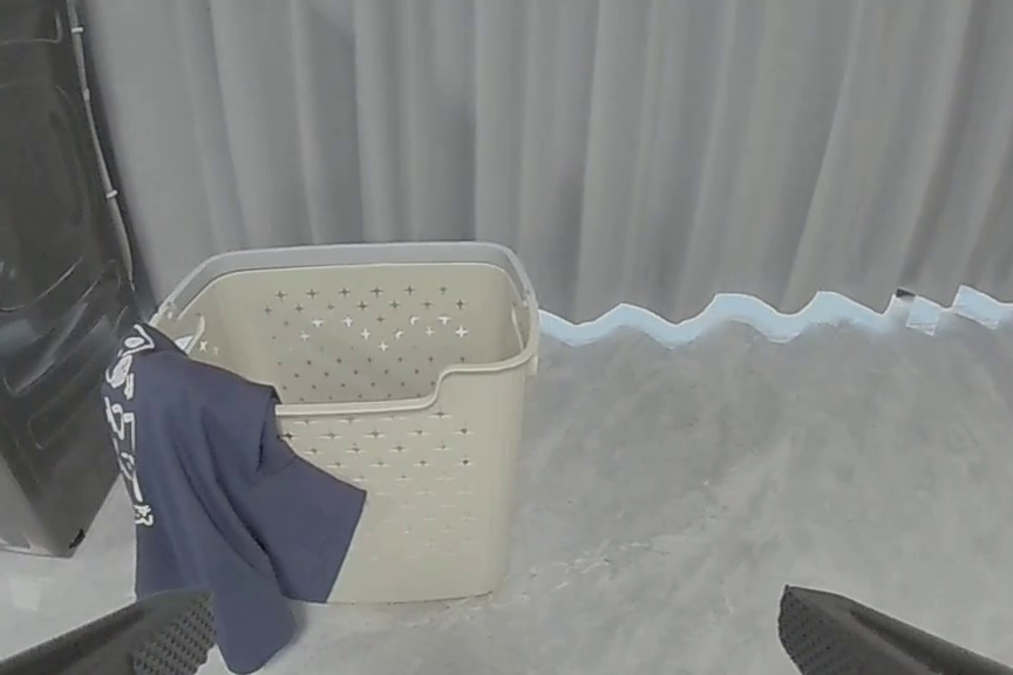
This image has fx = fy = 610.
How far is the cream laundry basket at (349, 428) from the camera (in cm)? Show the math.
True size: about 41.5 cm
Edge pixels: (344, 247), (355, 602)
Size in pixels = sqrt((355 - 344)^2 + (602 - 247)^2) = 355 px
Distance = focal length * true size / size in pixels = 610 * 41.5 / 355 = 71.3 cm
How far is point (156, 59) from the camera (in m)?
0.919
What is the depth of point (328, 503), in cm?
55.8
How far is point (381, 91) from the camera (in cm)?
93.2
